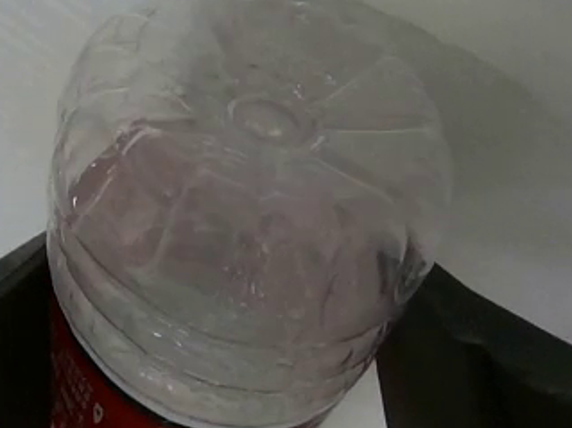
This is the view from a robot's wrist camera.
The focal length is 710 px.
### Say the depth of the spot at <422, 199>. A rough figure will do. Reply in plain English.
Estimated at 15 centimeters.

### Tell me how far into the scene the spot at <273, 369> sits, measured from the camera. A rough figure will do. Reply in plain English.
Close to 11 centimeters.

### Which one is less deep in the scene, the spot at <402, 72> or the spot at <255, 335>? Reply in plain English.
The spot at <255, 335> is nearer.

### Tell me the distance from the camera to the spot at <515, 326>. A rough figure will do. Reply in plain English.
I'd estimate 9 centimeters.

